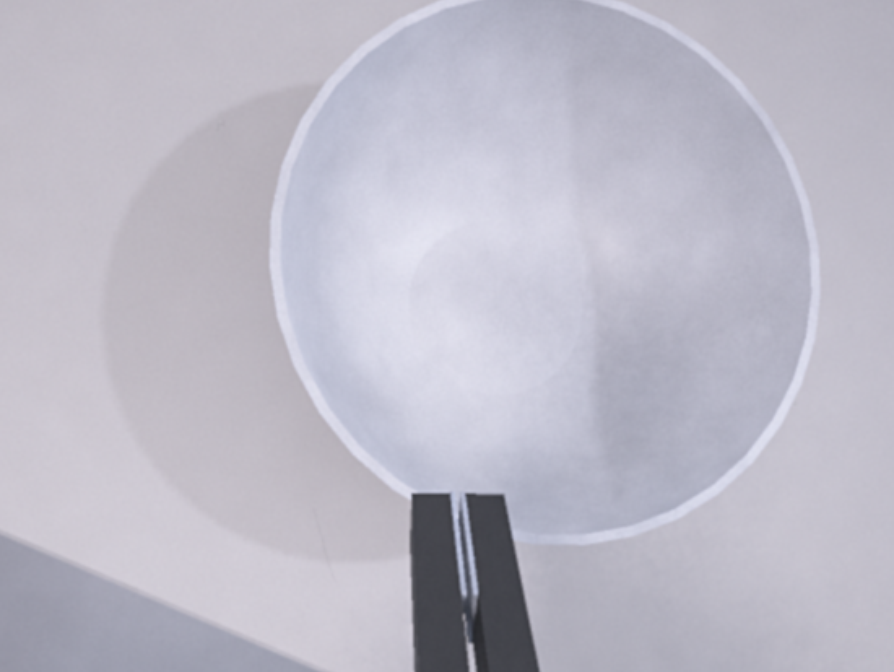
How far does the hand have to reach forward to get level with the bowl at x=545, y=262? 17.2 cm.
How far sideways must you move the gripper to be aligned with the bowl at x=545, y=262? Right by 5.0 cm.
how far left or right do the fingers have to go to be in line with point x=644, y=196 Right by 8.5 cm.
